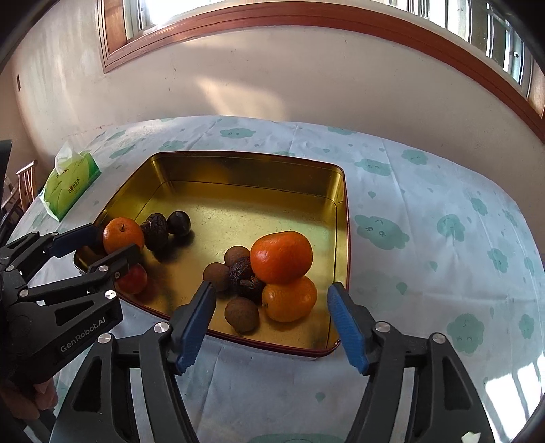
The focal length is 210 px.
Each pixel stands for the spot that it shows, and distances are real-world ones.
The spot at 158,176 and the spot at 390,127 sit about 0.509 m from each other.
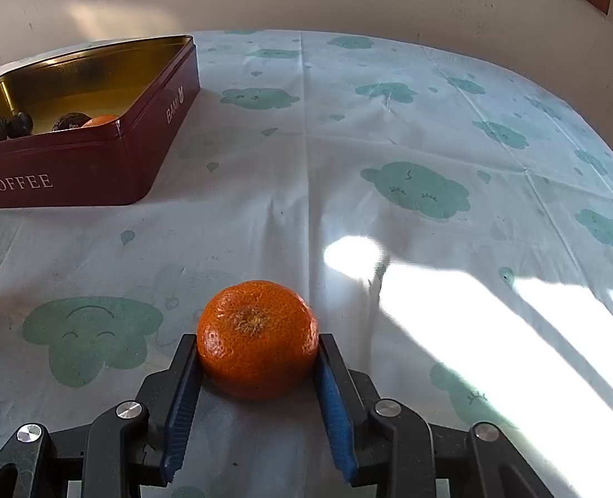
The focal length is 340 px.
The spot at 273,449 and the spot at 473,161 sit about 0.234 m from each other.
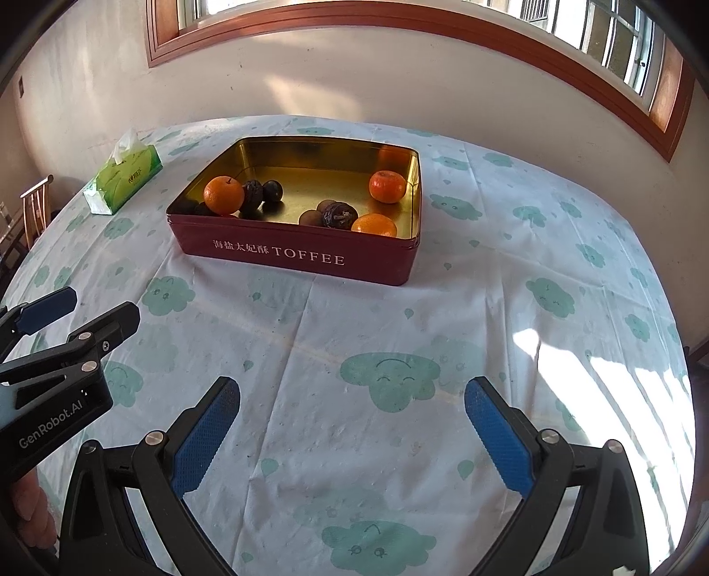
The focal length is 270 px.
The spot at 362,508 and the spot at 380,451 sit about 0.041 m from each other.
